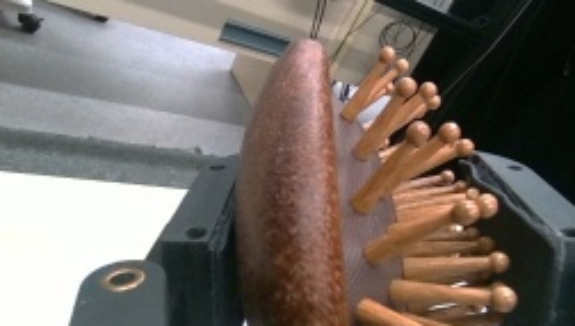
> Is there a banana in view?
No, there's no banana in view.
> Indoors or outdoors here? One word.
Indoors
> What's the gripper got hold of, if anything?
It's holding a brown hairbrush with wooden ball-tipped pins.
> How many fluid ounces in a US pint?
There are 16 US fluid ounces in a US pint.
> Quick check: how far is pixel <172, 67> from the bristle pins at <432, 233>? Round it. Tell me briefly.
6 ft or so.
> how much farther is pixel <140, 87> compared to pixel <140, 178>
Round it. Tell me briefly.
My estimate is 1 ft.
